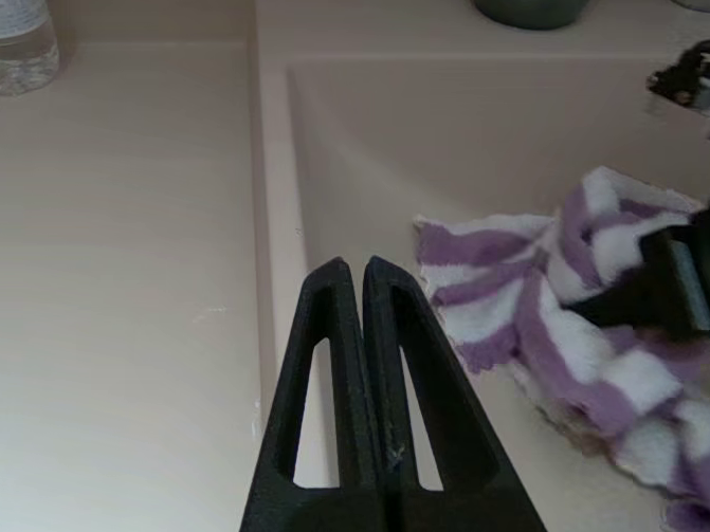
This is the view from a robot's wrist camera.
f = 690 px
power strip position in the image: Not in frame
